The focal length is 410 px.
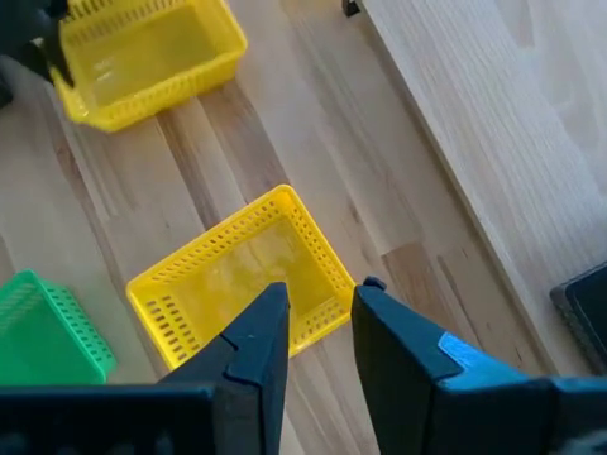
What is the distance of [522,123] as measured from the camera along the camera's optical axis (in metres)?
0.334

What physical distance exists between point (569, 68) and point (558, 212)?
118 millimetres

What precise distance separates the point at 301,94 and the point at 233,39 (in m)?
0.077

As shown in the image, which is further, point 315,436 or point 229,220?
point 315,436

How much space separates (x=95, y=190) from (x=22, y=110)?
0.371ft

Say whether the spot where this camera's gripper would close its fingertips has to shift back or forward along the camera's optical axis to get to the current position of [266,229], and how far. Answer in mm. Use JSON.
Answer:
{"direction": "forward", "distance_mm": 261}

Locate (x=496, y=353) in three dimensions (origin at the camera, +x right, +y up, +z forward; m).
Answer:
(0.166, -0.108, 0.360)

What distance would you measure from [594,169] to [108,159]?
41.6 cm

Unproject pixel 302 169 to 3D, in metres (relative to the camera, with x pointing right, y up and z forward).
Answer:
(-0.001, 0.053, 0.377)

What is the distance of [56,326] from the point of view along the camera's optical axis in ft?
1.191

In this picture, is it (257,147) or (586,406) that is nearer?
(586,406)

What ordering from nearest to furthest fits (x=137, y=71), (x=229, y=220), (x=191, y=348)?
(x=229, y=220)
(x=191, y=348)
(x=137, y=71)

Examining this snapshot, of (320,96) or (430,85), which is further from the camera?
(320,96)

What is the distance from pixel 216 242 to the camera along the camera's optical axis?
33.5cm

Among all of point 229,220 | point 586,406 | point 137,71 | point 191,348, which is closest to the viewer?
point 586,406

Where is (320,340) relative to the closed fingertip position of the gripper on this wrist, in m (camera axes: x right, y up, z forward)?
(0.010, -0.081, 0.253)

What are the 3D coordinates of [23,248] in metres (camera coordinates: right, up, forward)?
(-0.266, -0.020, 0.372)

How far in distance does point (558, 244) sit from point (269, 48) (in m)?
0.299

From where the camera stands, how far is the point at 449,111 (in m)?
0.335

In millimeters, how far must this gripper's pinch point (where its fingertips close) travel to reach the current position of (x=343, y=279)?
210

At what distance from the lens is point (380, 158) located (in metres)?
0.377

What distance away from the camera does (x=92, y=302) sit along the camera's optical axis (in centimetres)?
36.7

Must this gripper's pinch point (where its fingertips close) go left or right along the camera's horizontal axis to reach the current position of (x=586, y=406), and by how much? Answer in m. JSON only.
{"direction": "right", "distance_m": 0.020}

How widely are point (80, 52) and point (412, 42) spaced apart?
0.310 meters

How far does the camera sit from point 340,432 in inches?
13.94

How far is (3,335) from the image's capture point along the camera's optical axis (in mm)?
361

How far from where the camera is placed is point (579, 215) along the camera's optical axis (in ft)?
1.068
